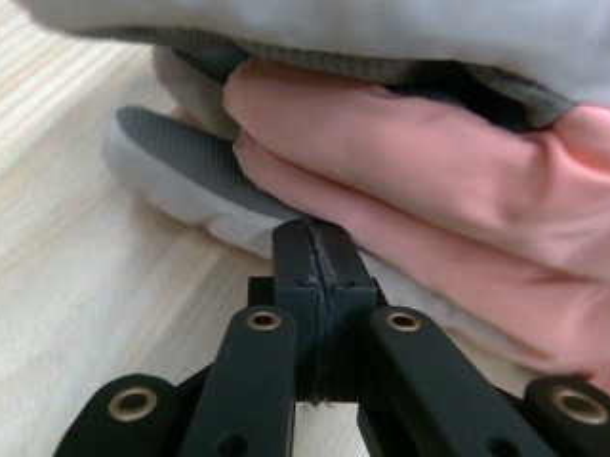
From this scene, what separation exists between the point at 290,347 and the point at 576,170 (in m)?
0.055

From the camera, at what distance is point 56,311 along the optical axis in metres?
0.110

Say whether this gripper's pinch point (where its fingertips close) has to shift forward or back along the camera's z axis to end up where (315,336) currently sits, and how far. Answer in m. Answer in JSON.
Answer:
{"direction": "back", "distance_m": 0.035}

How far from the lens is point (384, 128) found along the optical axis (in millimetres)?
96

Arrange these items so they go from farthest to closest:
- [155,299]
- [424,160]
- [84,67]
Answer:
[84,67] → [155,299] → [424,160]

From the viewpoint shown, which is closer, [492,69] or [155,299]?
[492,69]

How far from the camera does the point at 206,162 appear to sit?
101 mm

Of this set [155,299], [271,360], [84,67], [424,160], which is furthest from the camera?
[84,67]

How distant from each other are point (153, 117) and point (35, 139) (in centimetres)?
6.1

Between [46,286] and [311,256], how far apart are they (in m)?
0.080

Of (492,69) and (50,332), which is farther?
(50,332)

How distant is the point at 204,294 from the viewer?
120mm

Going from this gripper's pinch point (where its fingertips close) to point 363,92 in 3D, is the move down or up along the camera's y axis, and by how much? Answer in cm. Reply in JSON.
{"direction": "up", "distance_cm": 3.6}

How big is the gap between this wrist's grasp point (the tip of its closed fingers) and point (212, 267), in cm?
3.1

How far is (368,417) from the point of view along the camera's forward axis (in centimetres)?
7.3

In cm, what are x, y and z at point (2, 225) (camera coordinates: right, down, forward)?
(-9.2, -0.1, 11.8)

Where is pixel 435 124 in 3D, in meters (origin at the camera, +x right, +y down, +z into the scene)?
(0.027, -0.022, 0.090)

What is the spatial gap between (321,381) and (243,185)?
1.95 inches

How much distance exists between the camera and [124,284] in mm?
117

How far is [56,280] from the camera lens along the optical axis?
0.113 meters

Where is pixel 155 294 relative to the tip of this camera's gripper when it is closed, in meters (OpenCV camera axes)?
(-0.044, 0.012, 0.004)

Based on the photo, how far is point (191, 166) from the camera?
0.319 ft

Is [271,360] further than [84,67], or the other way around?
[84,67]

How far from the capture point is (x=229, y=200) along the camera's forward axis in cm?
9.7

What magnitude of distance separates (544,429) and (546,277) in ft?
0.188

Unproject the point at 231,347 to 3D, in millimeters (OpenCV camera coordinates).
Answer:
(-12, 19, 64)

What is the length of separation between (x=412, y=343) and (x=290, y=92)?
5.4 centimetres
